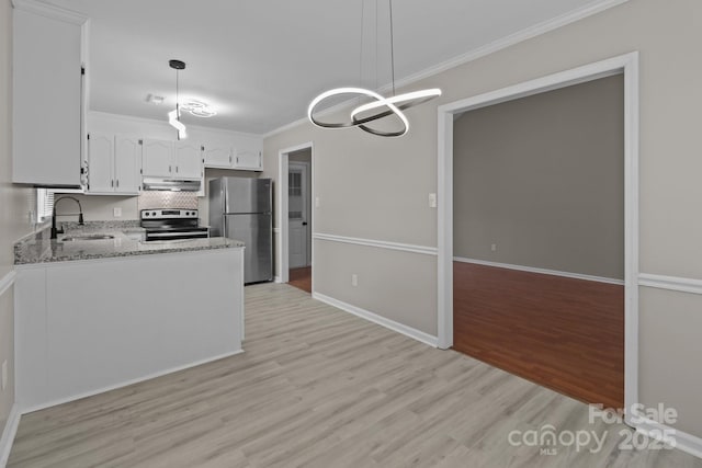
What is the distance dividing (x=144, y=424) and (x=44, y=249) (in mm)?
1533

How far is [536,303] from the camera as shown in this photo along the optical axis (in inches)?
175

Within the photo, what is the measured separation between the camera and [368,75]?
336cm

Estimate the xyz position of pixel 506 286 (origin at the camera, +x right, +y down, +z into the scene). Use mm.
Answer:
(2411, 818, 5328)

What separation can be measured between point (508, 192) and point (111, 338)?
21.3 feet

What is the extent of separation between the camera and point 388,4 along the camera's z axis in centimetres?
220

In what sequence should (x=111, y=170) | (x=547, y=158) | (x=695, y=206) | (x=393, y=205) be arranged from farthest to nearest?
(x=547, y=158) → (x=111, y=170) → (x=393, y=205) → (x=695, y=206)

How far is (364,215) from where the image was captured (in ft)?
13.2

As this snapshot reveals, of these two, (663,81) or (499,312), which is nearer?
(663,81)

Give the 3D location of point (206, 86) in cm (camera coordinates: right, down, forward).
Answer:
(-156, -160, 370)

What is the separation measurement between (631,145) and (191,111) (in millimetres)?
4125

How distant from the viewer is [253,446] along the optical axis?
1832 millimetres

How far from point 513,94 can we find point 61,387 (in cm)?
376

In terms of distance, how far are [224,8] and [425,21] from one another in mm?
1356

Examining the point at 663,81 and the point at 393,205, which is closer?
the point at 663,81

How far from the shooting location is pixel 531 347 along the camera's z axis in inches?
121

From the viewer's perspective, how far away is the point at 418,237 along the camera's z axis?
3.36 metres

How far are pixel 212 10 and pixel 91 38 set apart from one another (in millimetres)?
1142

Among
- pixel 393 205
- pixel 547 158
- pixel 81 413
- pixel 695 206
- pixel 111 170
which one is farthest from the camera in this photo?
pixel 547 158

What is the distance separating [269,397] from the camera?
2.32m

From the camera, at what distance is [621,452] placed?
5.92 feet

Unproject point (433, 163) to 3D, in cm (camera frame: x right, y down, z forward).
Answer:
(76, -65, 317)
